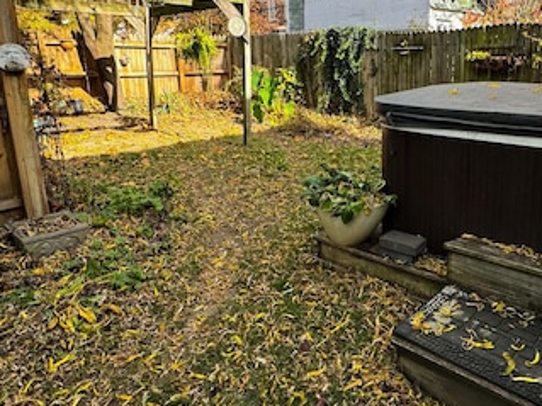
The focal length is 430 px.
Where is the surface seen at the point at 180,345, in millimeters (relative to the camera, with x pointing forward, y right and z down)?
(2593, -441, 742)

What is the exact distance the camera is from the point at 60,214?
3820 mm

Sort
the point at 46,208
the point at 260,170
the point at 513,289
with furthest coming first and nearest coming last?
the point at 260,170, the point at 46,208, the point at 513,289

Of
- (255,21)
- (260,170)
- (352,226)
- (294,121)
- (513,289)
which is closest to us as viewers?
(513,289)

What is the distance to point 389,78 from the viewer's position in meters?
7.81

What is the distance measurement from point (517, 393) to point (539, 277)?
0.62 metres

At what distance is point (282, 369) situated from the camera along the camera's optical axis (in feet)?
7.60

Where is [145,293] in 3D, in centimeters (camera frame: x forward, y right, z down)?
(310, -76, 55)

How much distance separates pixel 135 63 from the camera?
10.6 metres

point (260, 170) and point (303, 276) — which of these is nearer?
point (303, 276)

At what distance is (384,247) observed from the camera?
2912 mm

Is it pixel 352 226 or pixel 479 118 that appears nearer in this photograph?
pixel 479 118

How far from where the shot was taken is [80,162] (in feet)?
20.1

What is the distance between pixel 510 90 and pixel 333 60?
610cm

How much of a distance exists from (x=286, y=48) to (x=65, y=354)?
8352 mm

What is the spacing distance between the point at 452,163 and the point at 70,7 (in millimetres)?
5395

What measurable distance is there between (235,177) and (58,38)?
23.6ft

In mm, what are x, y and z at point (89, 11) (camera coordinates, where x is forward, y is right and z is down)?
(5929, -2322, -2587)

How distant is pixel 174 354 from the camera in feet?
8.32

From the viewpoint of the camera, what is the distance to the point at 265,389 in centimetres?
221

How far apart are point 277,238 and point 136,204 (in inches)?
54.4

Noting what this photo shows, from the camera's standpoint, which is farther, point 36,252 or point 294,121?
point 294,121

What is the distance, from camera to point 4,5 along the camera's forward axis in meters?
3.33
